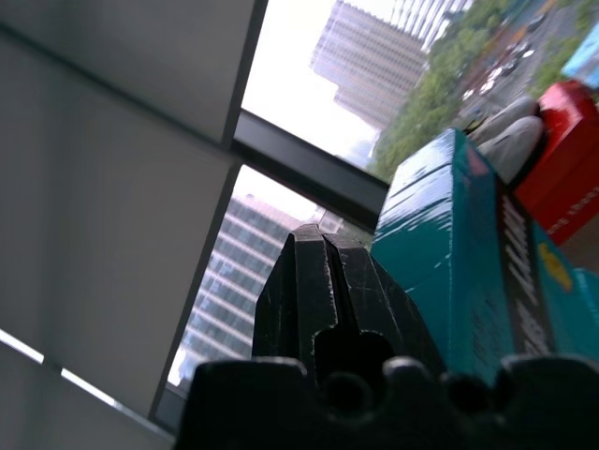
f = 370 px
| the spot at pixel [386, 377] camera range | 2.1 in |
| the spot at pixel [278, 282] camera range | 2.9 in |
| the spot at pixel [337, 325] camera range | 2.4 in |
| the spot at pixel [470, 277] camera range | 5.0 in |
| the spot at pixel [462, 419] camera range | 1.8 in |
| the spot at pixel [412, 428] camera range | 1.8 in |
